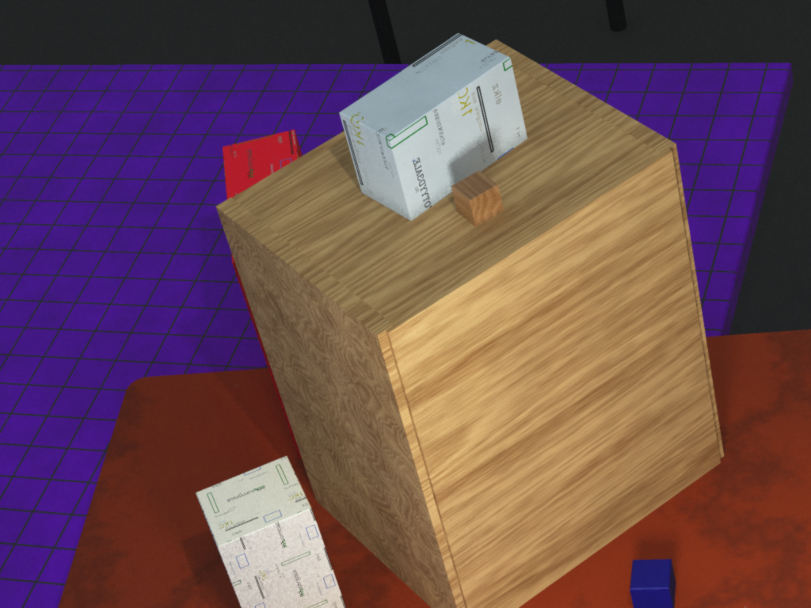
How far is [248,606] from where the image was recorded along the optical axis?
1.63m

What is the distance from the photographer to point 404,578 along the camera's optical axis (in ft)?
5.54

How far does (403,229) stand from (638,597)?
0.35 meters

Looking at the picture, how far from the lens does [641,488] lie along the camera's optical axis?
5.495ft

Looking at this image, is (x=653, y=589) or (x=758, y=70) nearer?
(x=653, y=589)

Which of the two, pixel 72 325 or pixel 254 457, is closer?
pixel 254 457

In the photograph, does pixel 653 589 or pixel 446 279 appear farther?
pixel 653 589

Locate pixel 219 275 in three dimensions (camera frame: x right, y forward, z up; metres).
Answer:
(-0.185, 2.057, 0.028)

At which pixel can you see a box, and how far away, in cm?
[434,125], 148.8 cm

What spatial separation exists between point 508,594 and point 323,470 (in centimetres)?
19.4

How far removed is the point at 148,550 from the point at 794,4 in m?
1.93

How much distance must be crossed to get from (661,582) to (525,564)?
0.11 metres

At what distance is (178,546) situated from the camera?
178.1 centimetres

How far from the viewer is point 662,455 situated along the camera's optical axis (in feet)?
5.48

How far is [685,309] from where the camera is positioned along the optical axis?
5.263 feet

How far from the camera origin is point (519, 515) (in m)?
1.60

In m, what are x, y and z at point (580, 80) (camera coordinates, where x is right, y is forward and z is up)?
(0.185, 2.180, 0.236)

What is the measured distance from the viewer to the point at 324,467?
1711mm

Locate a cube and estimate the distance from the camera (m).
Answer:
(477, 198), 1.479 m
